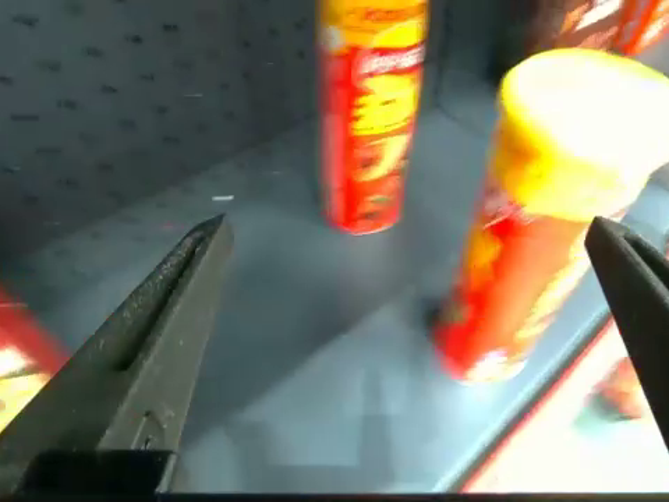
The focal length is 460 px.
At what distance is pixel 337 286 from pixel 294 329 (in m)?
0.050

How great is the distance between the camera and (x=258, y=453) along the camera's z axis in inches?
10.76

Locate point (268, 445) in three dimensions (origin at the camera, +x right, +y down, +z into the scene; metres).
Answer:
(-0.040, 0.118, 0.276)

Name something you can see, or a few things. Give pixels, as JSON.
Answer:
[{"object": "back can", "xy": [371, 112]}]

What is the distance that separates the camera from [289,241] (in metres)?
0.384

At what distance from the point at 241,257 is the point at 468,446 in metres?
0.224

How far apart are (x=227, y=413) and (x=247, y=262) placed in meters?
0.124

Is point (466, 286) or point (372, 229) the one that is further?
point (372, 229)

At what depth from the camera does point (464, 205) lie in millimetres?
414

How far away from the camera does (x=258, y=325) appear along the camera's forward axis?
336 millimetres

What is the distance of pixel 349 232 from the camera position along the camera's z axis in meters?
0.389

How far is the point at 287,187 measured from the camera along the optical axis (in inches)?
16.21

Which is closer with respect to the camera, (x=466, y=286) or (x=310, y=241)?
(x=466, y=286)

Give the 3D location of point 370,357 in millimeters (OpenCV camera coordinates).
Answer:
(26, 76, 319)

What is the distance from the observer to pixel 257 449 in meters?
0.275

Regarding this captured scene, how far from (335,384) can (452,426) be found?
8.3 centimetres

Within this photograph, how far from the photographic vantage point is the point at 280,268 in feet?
1.208
